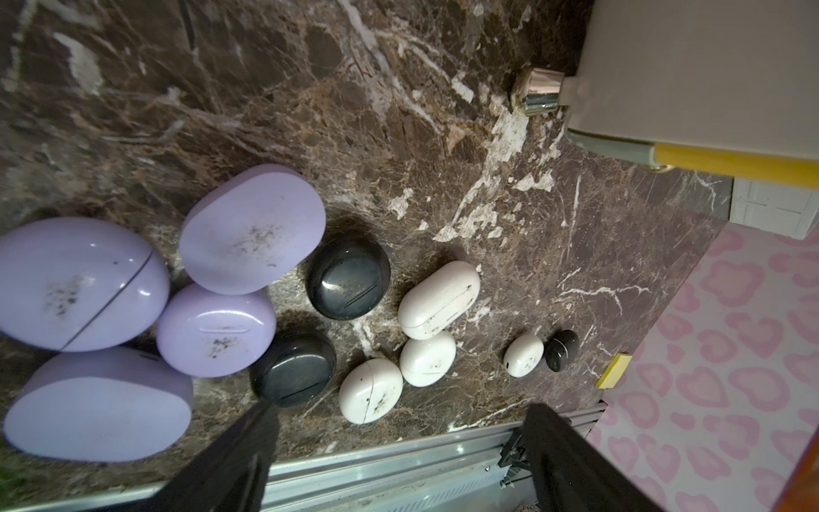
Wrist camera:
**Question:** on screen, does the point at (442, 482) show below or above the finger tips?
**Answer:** below

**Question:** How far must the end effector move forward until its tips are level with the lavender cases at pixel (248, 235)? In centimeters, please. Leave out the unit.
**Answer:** 4.3

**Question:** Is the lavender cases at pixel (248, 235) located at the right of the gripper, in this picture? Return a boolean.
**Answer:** false

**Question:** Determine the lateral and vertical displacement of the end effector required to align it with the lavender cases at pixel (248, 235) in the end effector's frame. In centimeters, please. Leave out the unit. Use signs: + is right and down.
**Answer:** -6.0, -4.3

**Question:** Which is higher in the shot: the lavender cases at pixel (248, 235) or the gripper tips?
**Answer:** the lavender cases at pixel (248, 235)

